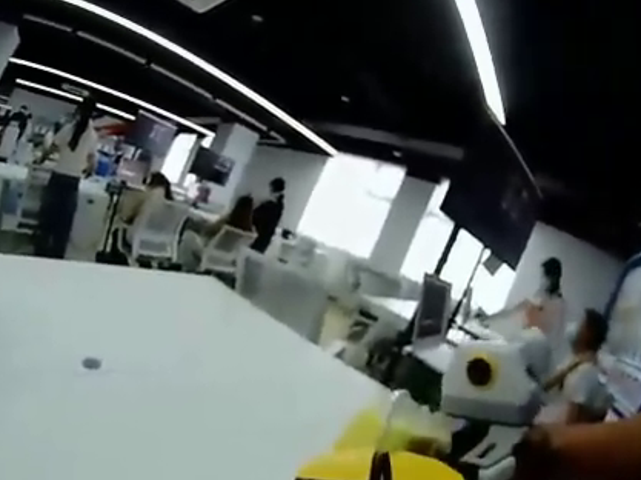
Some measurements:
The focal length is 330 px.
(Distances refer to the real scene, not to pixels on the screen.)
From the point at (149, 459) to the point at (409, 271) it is 4.718 m.
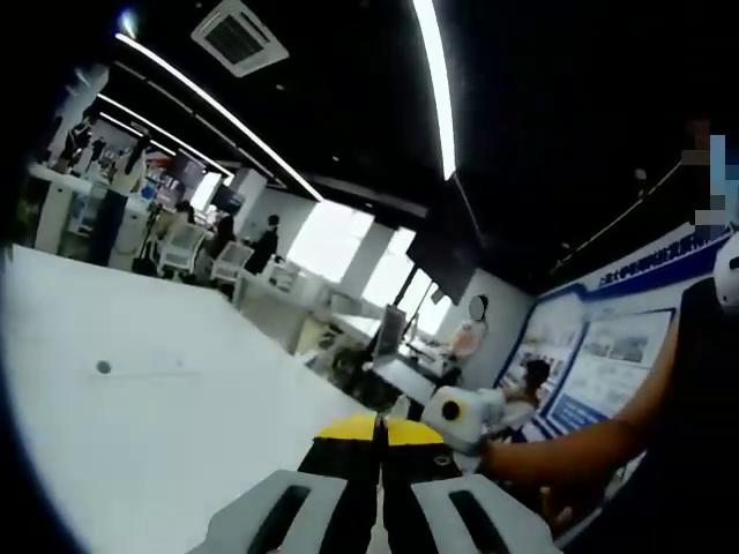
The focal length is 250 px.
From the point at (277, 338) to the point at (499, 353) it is 4.077 m.
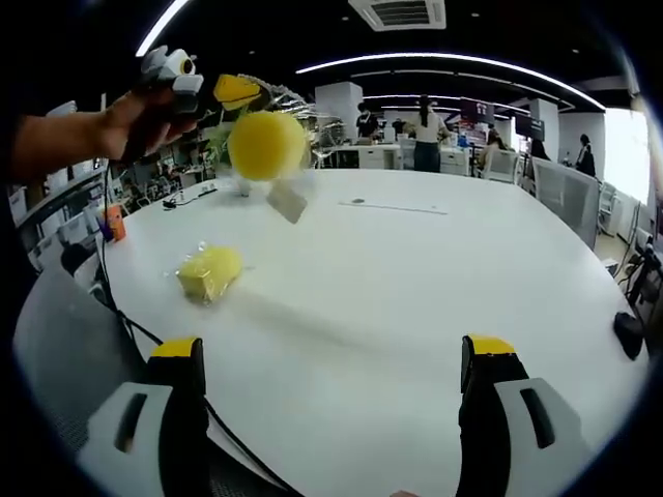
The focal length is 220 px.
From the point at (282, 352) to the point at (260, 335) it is 0.037 m.
